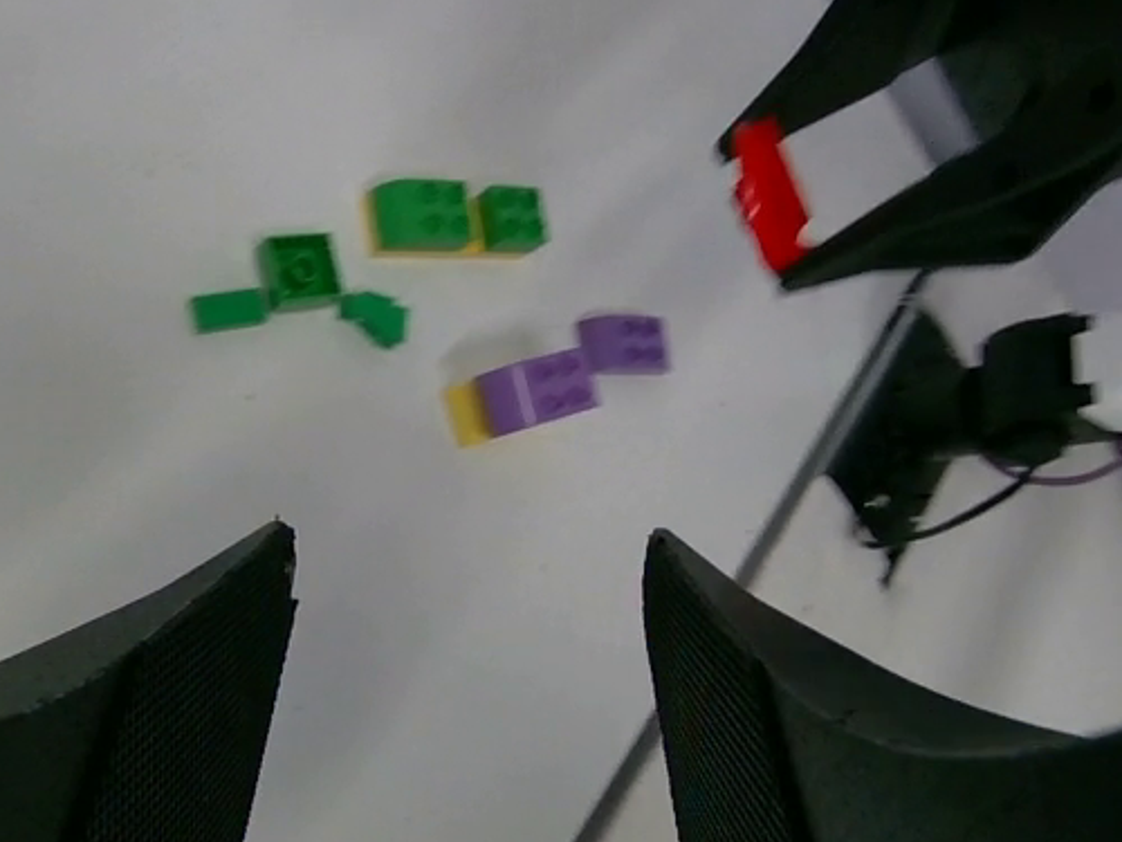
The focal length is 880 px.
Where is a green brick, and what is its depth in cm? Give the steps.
Location: (295, 263)
Endpoints: (263, 277), (336, 264)
Size in the image = √((336 - 263)² + (277 - 264)²) = 74 px
Real size ≈ 3.7 cm
Distance from the camera = focal length × real size / size in the image = 880 × 3.7 / 74 = 44.0 cm
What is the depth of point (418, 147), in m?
0.48
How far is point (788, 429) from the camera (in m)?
0.61
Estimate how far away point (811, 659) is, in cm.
9.0
